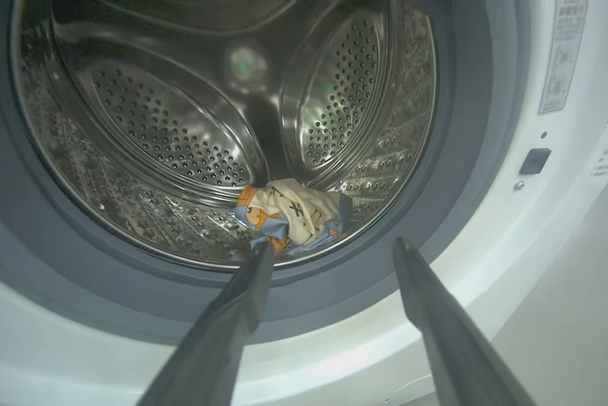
- Relative to where the washing machine seen at (457, 110) is, is the garment seen at (297, 216) closer to the lens or farther from it?
- farther
- In the robot's view, is the garment seen at (297, 216) wider than 17 cm? Yes or no?
- no
- Which way must the perforated steel drum move to reach the garment seen at (297, 216), left or right?
- right
- Using the wrist camera's axes, express the position of the perforated steel drum seen at (190, 106) relative to the washing machine seen at (457, 110) as left/right, up/down and forward/back distances.
- 31.6 cm to the left, then 7.9 cm up, then 23.4 cm forward
- Within the camera frame, is the garment seen at (297, 216) situated up or down from the washing machine seen at (457, 110)?
- down
